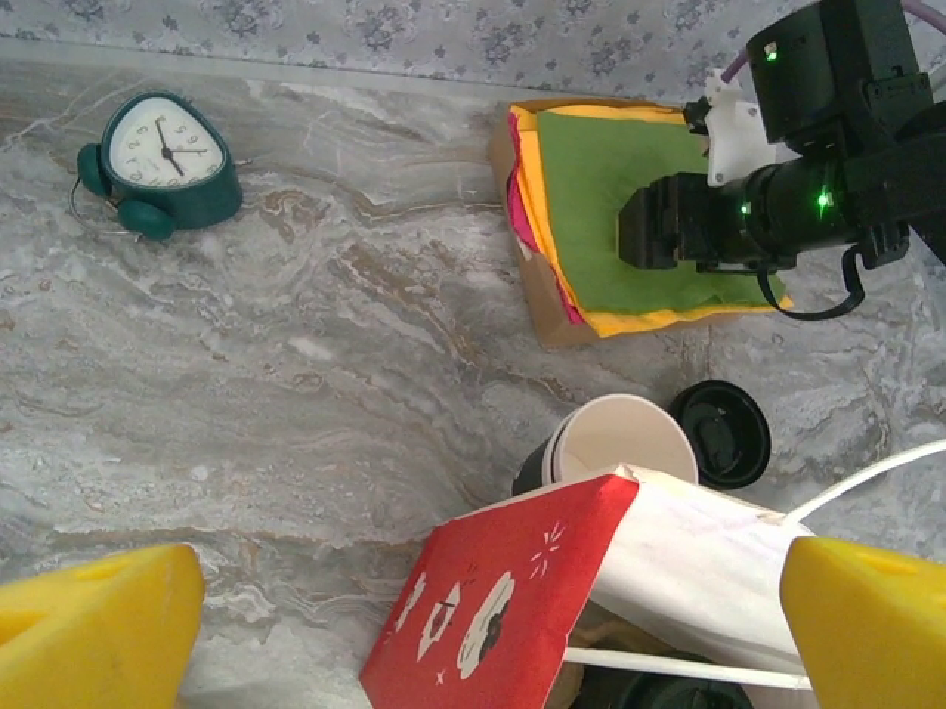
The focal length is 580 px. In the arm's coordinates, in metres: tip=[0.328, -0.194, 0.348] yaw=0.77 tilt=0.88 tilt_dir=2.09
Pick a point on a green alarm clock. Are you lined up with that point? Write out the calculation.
Green alarm clock: pixel (155, 154)
Where the gripper would land if it went straight down: (344, 592)
Offset right in the image ≈ -0.160 m
Offset up in the image ≈ 0.279 m
Image right, in the arm's axes = (cos(yaw), sin(yaw)) = (cos(0.77), sin(0.77)) = (0.718, 0.696)
Image up, in the arm's axes = (-sin(yaw), cos(yaw)) = (-0.696, 0.718)
Move = offset right × image right + offset up × image up = -0.160 × (0.718, 0.696) + 0.279 × (-0.696, 0.718) = (-0.309, 0.089) m
Target = tip + move = (0.328, -0.194) + (-0.309, 0.089) = (0.019, -0.105) m
Length of the move = √((-0.309)² + 0.089²) = 0.322 m
Lined up (within 0.02 m)? 0.322 ≥ 0.02, so no
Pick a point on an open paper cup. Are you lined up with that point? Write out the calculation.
Open paper cup: pixel (612, 443)
Where the gripper would land if it went straight down: (344, 592)
Offset right in the image ≈ 0.139 m
Offset up in the image ≈ 0.082 m
Image right, in the arm's axes = (cos(yaw), sin(yaw)) = (cos(0.77), sin(0.77)) = (0.718, 0.696)
Image up, in the arm's axes = (-sin(yaw), cos(yaw)) = (-0.696, 0.718)
Move = offset right × image right + offset up × image up = 0.139 × (0.718, 0.696) + 0.082 × (-0.696, 0.718) = (0.043, 0.156) m
Target = tip + move = (0.328, -0.194) + (0.043, 0.156) = (0.371, -0.038) m
Length of the move = √(0.043² + 0.156²) = 0.162 m
Lined up (within 0.02 m)? 0.162 ≥ 0.02, so no
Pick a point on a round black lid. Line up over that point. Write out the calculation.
Round black lid: pixel (723, 432)
Where the gripper would land if it went straight down: (344, 592)
Offset right in the image ≈ 0.301 m
Offset up in the image ≈ 0.128 m
Image right, in the arm's axes = (cos(yaw), sin(yaw)) = (cos(0.77), sin(0.77)) = (0.718, 0.696)
Image up, in the arm's axes = (-sin(yaw), cos(yaw)) = (-0.696, 0.718)
Move = offset right × image right + offset up × image up = 0.301 × (0.718, 0.696) + 0.128 × (-0.696, 0.718) = (0.127, 0.301) m
Target = tip + move = (0.328, -0.194) + (0.127, 0.301) = (0.455, 0.107) m
Length of the move = √(0.127² + 0.301²) = 0.327 m
Lined up before the move (within 0.02 m)? 0.327 ≥ 0.02, so no
